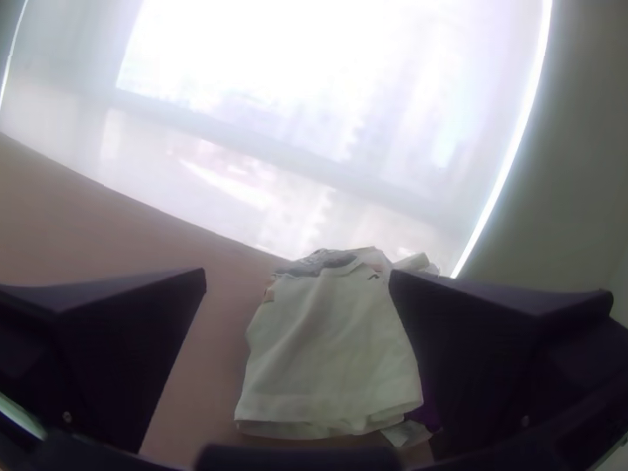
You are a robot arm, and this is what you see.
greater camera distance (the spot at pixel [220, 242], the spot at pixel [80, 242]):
spot at pixel [220, 242]
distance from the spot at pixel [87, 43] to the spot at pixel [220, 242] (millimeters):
827
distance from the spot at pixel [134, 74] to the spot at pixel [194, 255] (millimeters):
613
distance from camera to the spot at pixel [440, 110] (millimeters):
692
